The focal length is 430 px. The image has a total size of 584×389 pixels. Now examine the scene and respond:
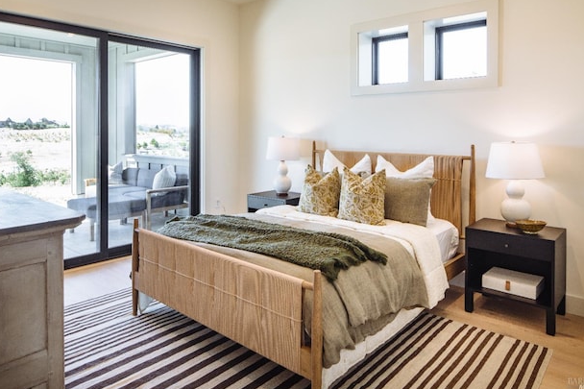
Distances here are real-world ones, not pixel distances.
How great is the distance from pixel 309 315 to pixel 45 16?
3.56m

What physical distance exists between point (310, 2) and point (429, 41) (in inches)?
58.4

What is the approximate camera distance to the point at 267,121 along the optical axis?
5.22 m

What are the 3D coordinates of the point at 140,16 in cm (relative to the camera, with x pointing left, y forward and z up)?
(157, 443, 184)

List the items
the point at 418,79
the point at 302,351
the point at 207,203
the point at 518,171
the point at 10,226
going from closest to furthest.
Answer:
1. the point at 10,226
2. the point at 302,351
3. the point at 518,171
4. the point at 418,79
5. the point at 207,203

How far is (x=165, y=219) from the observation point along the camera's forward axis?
500 cm

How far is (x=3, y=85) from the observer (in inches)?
146

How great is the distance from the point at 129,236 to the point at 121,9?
235 centimetres

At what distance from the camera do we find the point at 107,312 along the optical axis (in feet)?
10.3

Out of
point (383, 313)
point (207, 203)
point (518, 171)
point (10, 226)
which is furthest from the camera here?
point (207, 203)

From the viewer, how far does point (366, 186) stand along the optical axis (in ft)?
11.0

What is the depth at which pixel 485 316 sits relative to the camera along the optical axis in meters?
3.15

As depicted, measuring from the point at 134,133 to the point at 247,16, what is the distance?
2053 mm

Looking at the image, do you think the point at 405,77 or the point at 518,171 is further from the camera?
the point at 405,77

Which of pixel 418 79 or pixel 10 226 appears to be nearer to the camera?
pixel 10 226

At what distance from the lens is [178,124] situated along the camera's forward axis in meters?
5.08

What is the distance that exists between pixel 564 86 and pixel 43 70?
4380 mm

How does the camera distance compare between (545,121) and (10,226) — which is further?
(545,121)

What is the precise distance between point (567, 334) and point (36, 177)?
4.49 metres

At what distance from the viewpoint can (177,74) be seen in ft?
16.5

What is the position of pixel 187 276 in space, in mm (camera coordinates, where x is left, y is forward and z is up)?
(645, 2657, -505)

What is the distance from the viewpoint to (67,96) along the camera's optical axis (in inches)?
162

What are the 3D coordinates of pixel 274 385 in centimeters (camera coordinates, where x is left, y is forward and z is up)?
(9, 223, -99)
